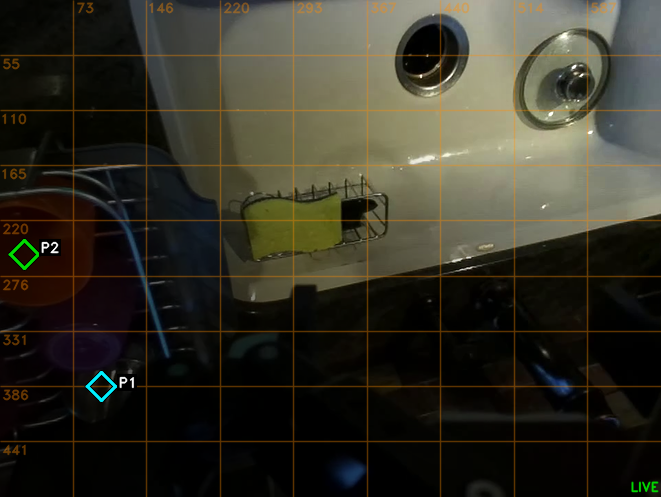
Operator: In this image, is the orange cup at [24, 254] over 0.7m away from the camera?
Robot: No
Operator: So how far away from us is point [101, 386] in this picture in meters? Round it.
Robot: Roughly 0.48m
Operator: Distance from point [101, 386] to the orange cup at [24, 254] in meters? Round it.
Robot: Roughly 0.16m
